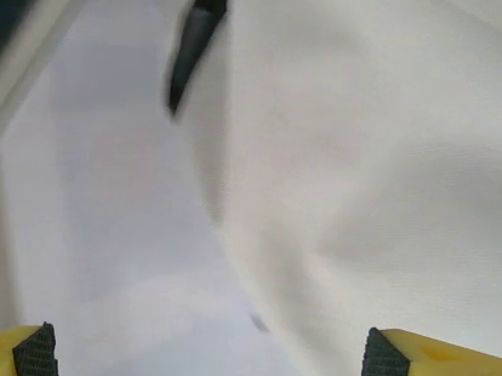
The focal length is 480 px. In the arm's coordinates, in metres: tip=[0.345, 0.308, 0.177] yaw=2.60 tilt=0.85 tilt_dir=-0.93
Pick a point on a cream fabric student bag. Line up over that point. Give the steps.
Cream fabric student bag: at (409, 186)
Where the gripper would land: (435, 238)
Offset right in the picture ≈ -0.012 m
Offset up in the picture ≈ 0.017 m
Picture right, in the arm's axes = (cos(yaw), sin(yaw)) = (cos(2.60), sin(2.60)) = (-0.857, 0.516)
Picture up, in the arm's axes = (-sin(yaw), cos(yaw)) = (-0.516, -0.857)
Move = offset right × picture right + offset up × picture up = -0.012 × (-0.857, 0.516) + 0.017 × (-0.516, -0.857) = (0.002, -0.021) m
Goal = tip + move = (0.345, 0.308) + (0.002, -0.021) = (0.347, 0.287) m
Length of the move = √(0.002² + (-0.021)²) = 0.021 m
Lined up to begin with (within 0.02 m)? 0.021 ≥ 0.02, so no
